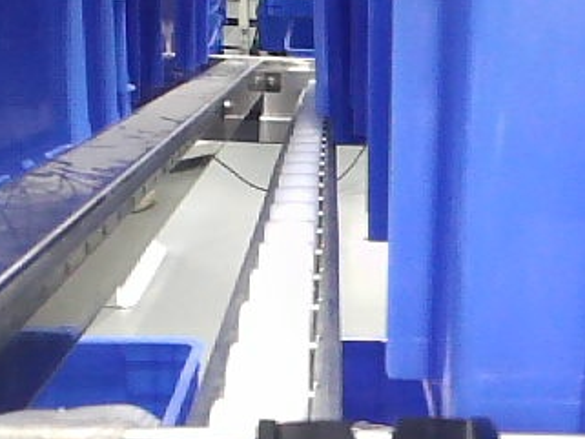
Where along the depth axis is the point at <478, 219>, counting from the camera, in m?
~0.182 metres
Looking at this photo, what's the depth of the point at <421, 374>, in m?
~0.244 metres
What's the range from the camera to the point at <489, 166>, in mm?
~178 millimetres
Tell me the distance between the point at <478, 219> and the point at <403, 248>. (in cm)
~4.9 centimetres
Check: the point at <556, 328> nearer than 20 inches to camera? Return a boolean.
true
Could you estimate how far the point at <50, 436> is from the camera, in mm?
~181 millimetres
